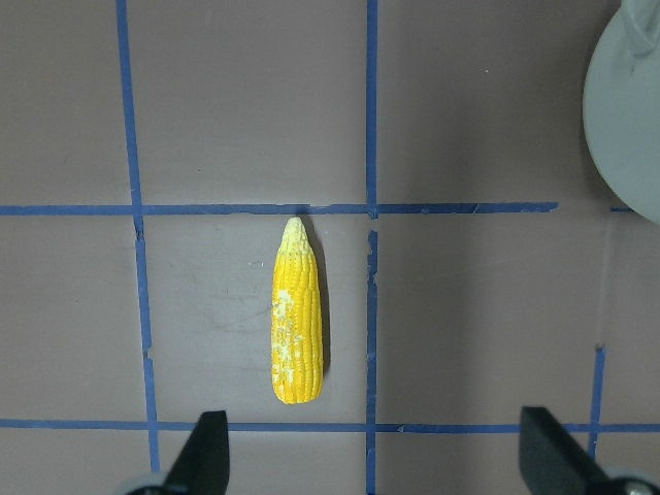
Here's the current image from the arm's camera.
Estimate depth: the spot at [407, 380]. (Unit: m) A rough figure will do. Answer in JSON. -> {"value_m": 0.51}
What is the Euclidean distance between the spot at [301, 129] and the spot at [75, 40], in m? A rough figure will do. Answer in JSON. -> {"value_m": 0.23}
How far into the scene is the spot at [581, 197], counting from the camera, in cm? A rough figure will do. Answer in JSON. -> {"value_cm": 47}
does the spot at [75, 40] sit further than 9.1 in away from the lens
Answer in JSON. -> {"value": true}
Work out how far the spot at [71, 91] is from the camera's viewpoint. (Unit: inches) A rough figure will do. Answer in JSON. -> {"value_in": 18}
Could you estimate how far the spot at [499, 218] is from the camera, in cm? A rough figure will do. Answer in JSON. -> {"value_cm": 48}
